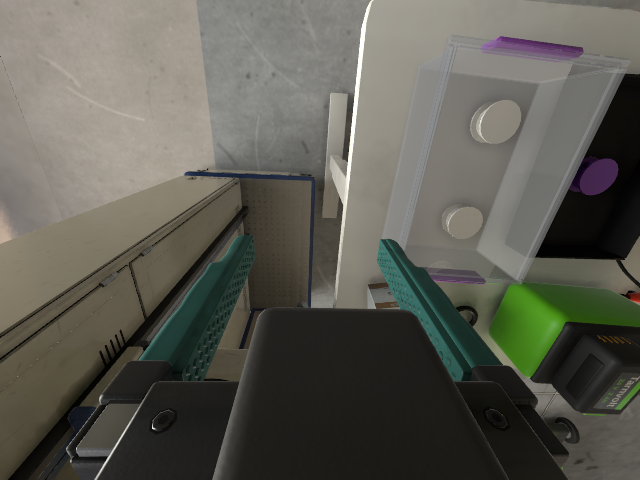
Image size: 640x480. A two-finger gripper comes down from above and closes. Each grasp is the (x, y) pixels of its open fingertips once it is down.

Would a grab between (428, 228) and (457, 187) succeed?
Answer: No

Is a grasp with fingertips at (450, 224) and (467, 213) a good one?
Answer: No

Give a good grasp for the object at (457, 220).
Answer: [[443, 237], [475, 199]]

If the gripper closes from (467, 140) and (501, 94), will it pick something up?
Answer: Yes

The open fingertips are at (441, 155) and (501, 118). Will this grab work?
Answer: No

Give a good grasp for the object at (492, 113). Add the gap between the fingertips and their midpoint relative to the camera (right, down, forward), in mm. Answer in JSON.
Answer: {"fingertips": [[484, 151], [497, 92]], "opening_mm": 73, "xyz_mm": [233, -160, 350]}

